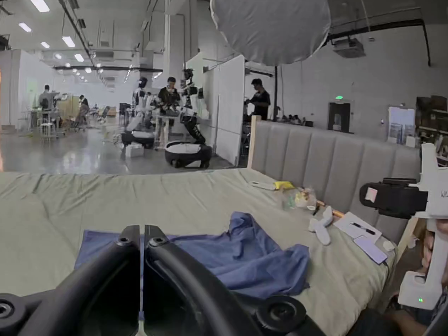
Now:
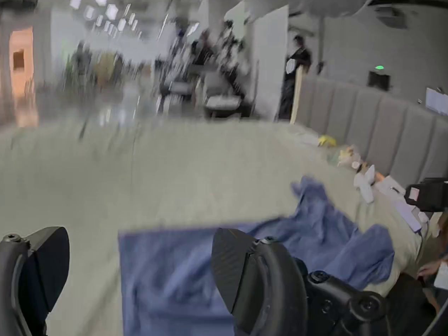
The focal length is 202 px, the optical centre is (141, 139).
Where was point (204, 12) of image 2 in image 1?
[166, 62]
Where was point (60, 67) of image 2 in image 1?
[25, 109]
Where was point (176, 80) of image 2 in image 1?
[138, 128]
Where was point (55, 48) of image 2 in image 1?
[22, 89]
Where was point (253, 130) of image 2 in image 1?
[207, 179]
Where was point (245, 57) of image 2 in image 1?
[205, 103]
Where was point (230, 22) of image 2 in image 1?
[190, 71]
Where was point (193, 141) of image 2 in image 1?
[145, 196]
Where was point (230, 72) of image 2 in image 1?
[191, 118]
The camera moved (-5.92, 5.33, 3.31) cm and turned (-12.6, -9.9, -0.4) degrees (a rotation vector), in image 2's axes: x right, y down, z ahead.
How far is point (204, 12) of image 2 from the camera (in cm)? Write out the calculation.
Same point in image 1: (166, 62)
Lens distortion: too large to triangulate
Depth by eye ~ 507.1 cm
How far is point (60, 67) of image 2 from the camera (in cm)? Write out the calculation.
Same point in image 1: (25, 109)
Lens distortion: too large to triangulate
Depth by eye ~ 632.5 cm
